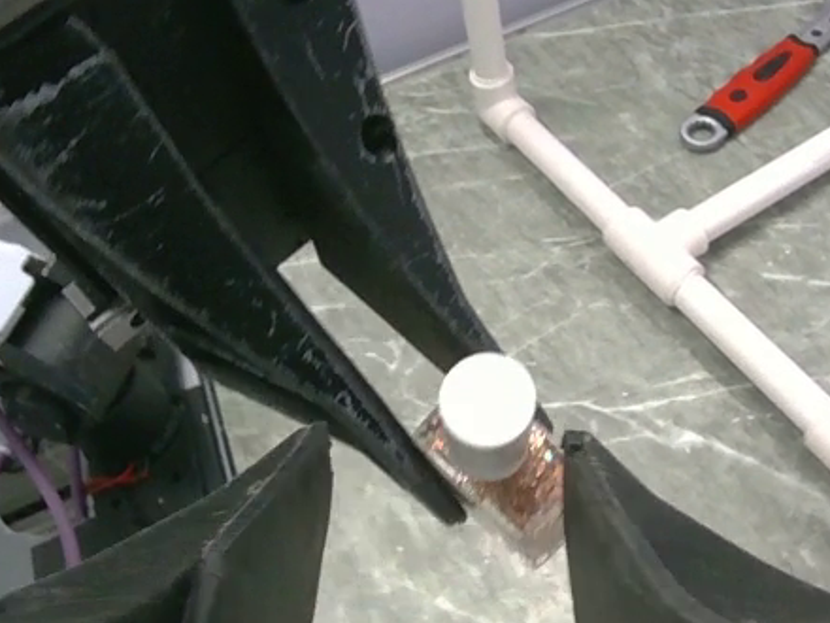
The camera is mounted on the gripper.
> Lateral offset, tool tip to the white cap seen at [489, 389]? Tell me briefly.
For the white cap seen at [489, 389]: 0.8 cm right.
